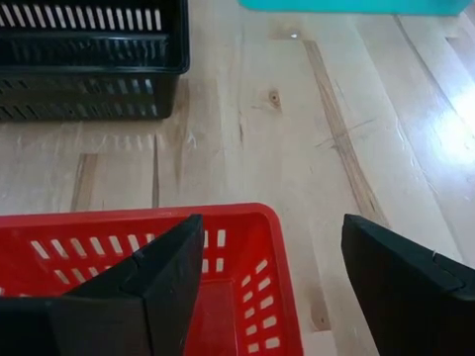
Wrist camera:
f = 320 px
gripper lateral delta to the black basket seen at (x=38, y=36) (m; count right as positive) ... -0.167
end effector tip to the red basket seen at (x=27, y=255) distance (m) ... 0.098
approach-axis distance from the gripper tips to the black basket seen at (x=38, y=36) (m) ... 0.163
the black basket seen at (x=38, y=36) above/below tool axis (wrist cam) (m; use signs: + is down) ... -0.070
